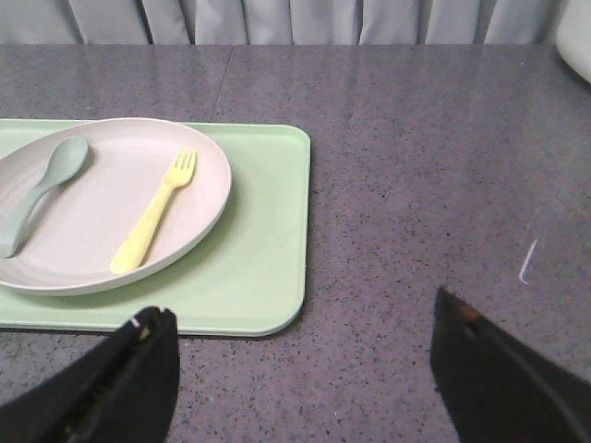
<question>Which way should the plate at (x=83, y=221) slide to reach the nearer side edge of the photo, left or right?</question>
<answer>Left</answer>
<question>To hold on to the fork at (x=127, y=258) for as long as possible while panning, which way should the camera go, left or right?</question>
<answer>Left</answer>
